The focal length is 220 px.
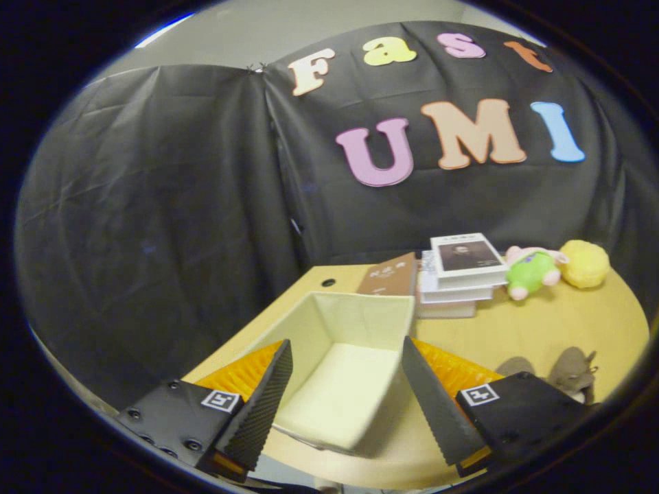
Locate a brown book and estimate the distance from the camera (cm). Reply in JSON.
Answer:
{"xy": [393, 275], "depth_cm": 58.6}

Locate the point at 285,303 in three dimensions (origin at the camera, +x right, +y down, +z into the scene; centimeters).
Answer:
(-15.1, 21.9, 73.5)

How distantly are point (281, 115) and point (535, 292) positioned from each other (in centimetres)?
130.0

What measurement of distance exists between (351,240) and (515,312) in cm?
76.0

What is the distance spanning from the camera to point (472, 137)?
62.4cm

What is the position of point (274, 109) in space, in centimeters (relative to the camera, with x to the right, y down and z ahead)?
(-29.7, -81.1, 92.9)

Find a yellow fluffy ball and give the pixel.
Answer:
[585, 264]

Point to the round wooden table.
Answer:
(549, 326)

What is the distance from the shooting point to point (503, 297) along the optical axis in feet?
1.373

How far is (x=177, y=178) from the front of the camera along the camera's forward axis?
2.104ft

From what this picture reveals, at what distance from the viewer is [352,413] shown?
272 millimetres

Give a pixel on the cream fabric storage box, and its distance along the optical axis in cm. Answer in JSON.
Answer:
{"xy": [360, 312], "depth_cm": 37.2}

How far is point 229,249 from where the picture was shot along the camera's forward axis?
30.98 inches

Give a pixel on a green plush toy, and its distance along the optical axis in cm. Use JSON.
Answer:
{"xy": [531, 271], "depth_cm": 36.0}

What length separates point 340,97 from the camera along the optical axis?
31.99 inches

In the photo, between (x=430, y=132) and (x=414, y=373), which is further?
(x=430, y=132)

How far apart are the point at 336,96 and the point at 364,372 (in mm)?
1169

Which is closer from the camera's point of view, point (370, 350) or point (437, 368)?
point (437, 368)

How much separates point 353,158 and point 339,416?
98.6cm

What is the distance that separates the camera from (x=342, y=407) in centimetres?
28.9

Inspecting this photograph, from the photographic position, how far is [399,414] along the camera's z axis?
24.2 centimetres

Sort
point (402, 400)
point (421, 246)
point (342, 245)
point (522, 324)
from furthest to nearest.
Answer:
point (342, 245)
point (421, 246)
point (522, 324)
point (402, 400)
